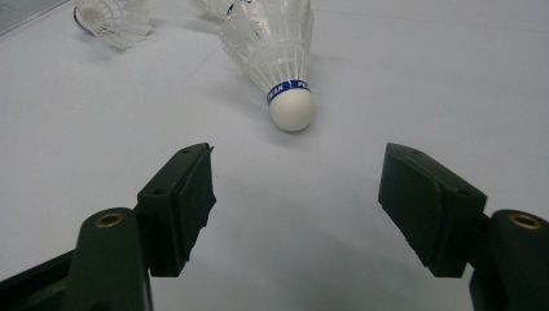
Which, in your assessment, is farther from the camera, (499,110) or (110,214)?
(499,110)

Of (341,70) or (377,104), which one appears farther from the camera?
(341,70)

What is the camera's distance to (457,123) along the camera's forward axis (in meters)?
0.160

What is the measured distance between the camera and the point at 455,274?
0.072 meters

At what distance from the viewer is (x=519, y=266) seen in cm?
5.1

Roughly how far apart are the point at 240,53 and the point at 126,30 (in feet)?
0.573

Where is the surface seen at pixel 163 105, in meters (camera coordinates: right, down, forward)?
(-0.077, -0.035, 0.196)

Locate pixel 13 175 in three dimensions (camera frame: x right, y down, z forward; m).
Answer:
(-0.157, 0.012, 0.169)

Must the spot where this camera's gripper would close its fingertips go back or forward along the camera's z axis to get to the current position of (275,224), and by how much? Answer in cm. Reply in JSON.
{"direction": "forward", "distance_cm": 1.8}

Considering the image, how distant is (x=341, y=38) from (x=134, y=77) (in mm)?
170

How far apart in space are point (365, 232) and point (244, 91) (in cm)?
12.4

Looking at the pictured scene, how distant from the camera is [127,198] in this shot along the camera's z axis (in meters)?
0.149

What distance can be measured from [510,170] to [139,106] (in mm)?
225

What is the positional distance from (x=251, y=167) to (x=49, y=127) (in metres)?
0.152

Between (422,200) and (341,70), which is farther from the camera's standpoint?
(341,70)

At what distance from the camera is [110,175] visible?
0.527 ft

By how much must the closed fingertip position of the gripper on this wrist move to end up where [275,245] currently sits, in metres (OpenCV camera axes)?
(-0.008, 0.033, 0.012)

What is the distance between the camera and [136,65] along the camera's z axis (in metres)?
0.235

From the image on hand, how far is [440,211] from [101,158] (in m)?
0.177

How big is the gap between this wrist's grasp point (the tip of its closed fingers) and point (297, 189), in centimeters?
3.1

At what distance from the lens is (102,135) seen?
18.3cm

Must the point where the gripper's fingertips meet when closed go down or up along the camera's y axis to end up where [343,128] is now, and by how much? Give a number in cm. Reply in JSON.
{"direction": "up", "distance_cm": 2.2}

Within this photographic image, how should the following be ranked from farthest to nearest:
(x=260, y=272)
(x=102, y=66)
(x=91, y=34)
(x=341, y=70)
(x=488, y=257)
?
(x=91, y=34) → (x=102, y=66) → (x=341, y=70) → (x=260, y=272) → (x=488, y=257)

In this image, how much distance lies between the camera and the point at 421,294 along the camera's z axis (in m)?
0.107

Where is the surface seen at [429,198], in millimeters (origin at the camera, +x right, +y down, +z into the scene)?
(41, 11, 73)

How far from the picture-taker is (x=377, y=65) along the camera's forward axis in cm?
20.2

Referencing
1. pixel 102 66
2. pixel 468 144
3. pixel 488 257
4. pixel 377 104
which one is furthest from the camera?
pixel 102 66
